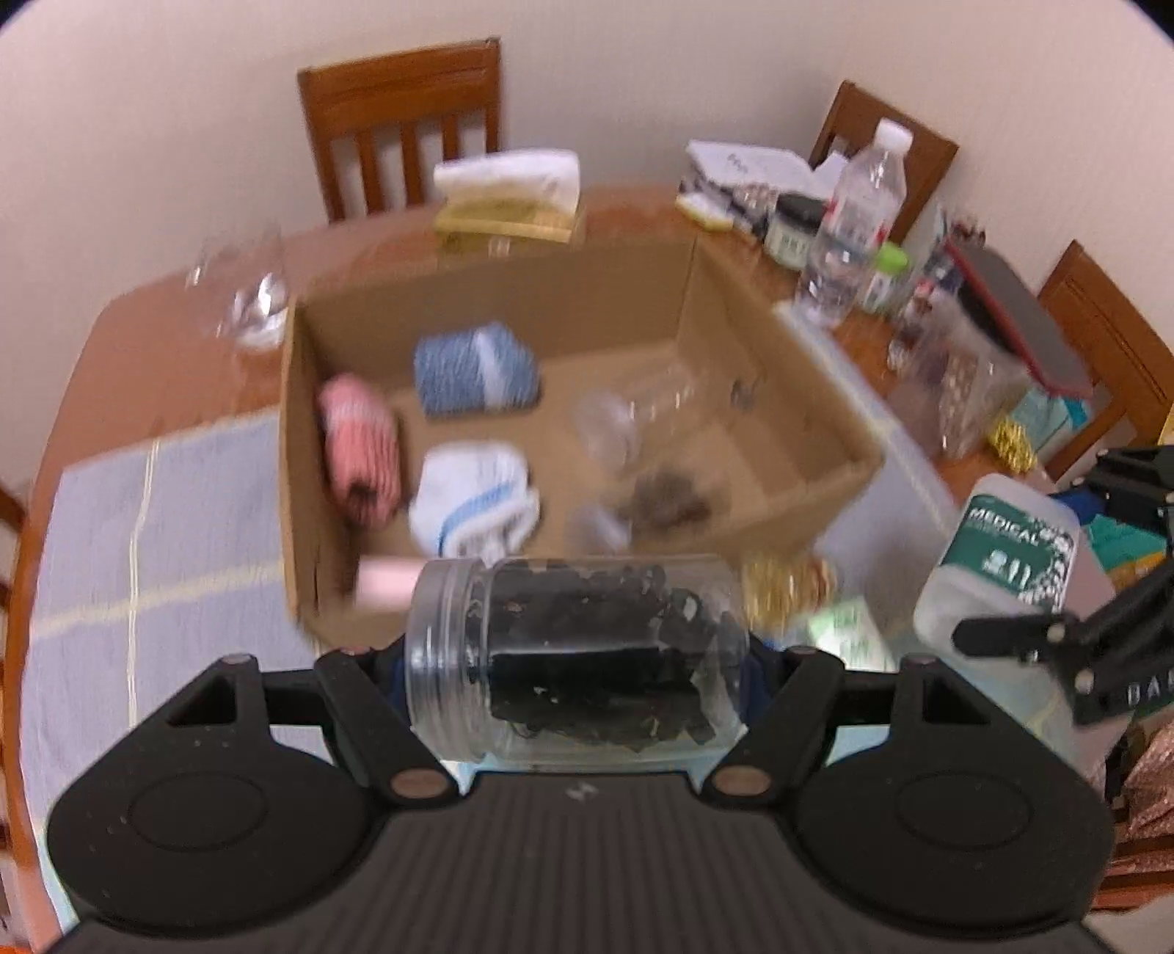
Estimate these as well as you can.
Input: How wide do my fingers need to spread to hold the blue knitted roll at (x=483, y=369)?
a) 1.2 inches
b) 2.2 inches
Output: b
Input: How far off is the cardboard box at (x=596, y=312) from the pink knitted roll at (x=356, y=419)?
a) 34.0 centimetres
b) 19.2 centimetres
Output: b
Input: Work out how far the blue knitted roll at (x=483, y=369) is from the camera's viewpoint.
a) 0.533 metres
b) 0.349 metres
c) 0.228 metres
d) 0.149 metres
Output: b
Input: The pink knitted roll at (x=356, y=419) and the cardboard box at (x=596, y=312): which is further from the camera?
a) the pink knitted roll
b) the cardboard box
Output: b
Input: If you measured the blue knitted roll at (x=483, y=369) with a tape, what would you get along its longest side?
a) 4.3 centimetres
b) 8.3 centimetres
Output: b
